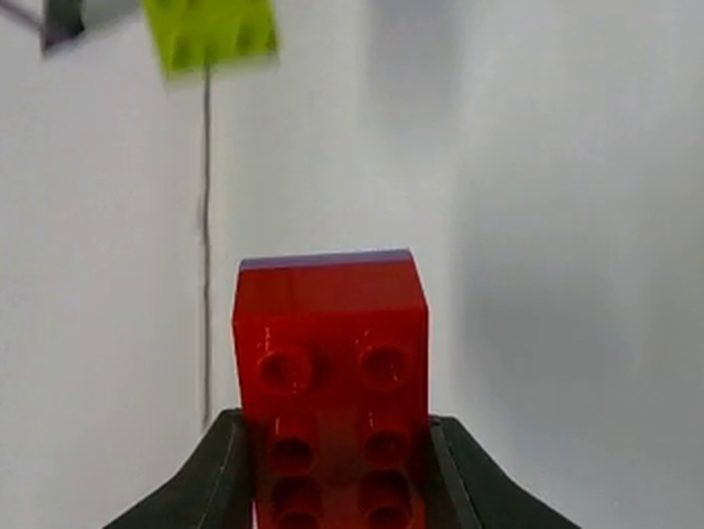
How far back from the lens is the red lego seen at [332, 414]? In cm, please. Around 13.6 cm
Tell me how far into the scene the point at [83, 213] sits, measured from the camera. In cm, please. Around 45.4 cm
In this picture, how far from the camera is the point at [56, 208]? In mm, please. Around 467 mm
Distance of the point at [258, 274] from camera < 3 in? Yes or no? No
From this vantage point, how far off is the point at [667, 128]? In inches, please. Around 11.5 in
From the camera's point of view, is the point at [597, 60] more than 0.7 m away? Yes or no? No
